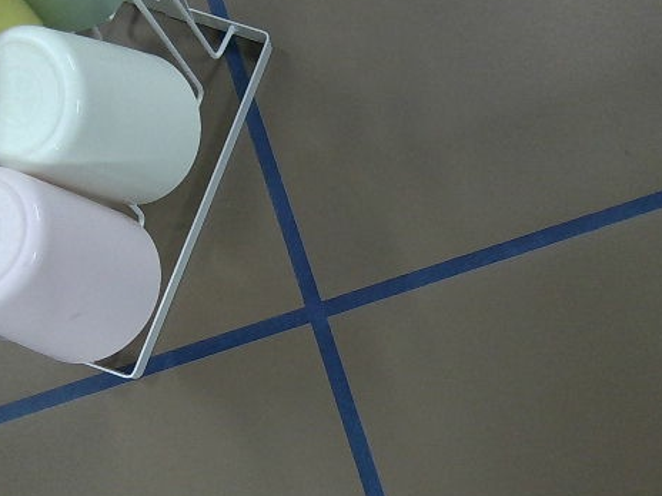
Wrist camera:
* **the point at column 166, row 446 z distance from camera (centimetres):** 38
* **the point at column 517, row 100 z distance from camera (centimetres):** 41
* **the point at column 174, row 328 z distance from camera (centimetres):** 39
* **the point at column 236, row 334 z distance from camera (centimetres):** 39
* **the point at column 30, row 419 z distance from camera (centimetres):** 38
